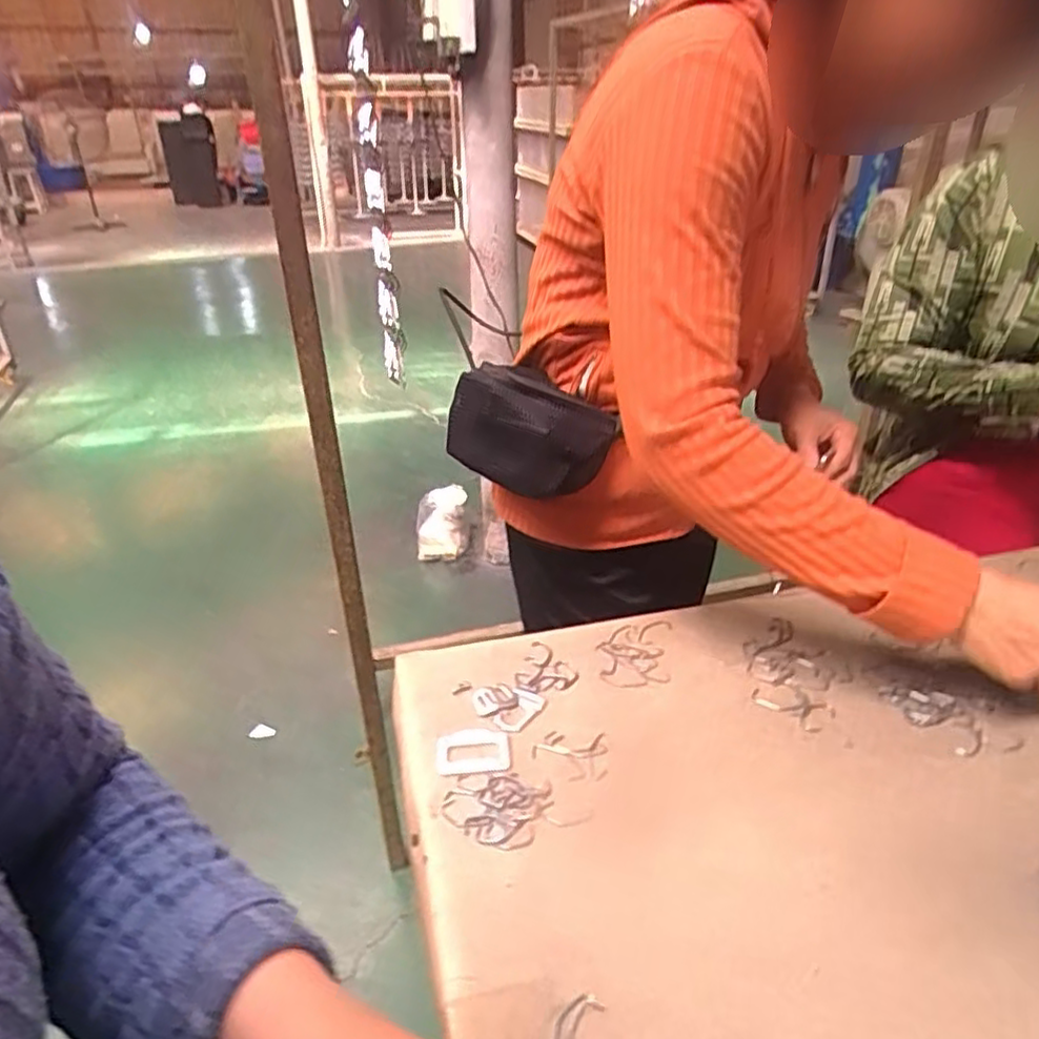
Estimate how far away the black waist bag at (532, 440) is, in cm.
67.4
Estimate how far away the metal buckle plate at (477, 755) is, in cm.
51.4
